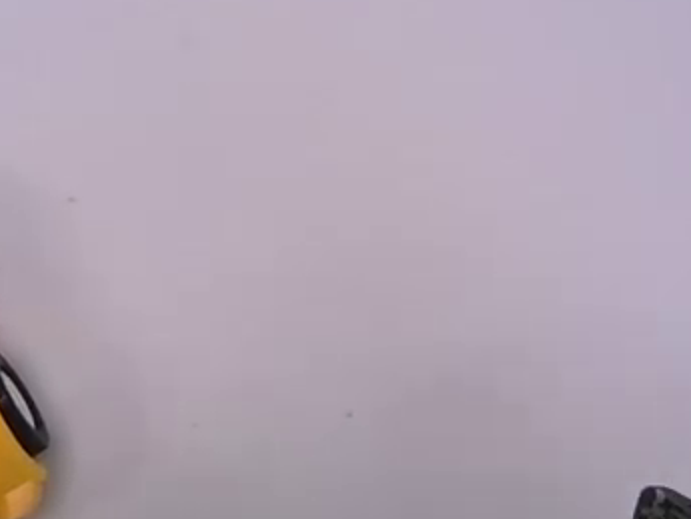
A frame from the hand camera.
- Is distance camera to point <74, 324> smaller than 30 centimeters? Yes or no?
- yes
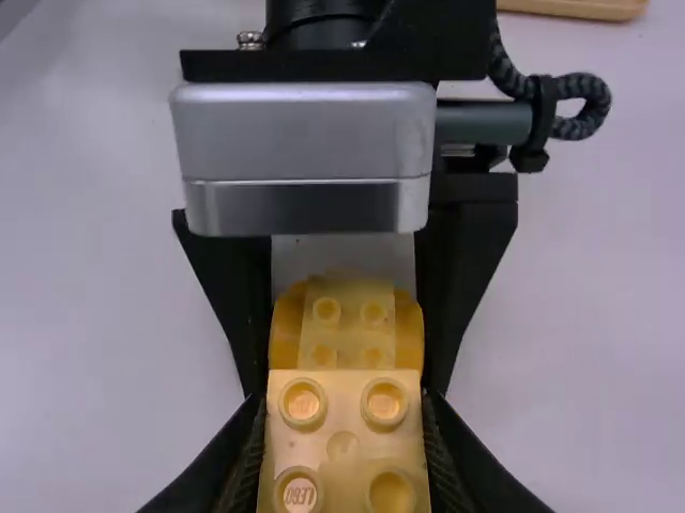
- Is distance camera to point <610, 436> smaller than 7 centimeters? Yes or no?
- no
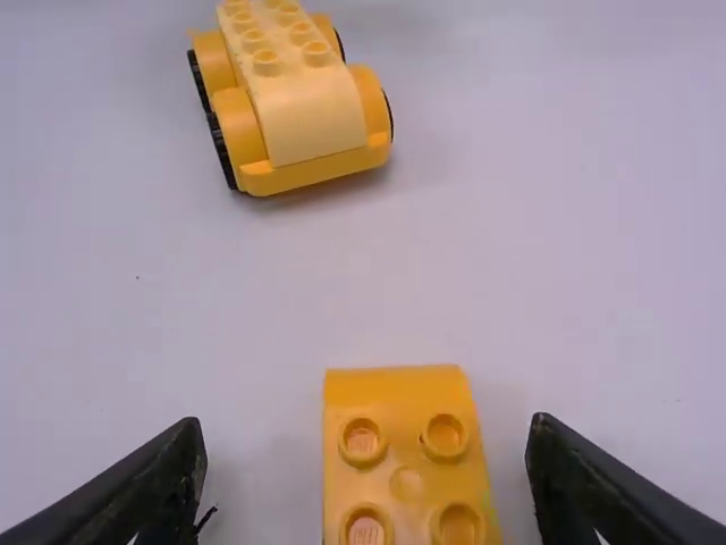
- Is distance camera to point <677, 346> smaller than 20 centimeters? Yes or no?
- yes
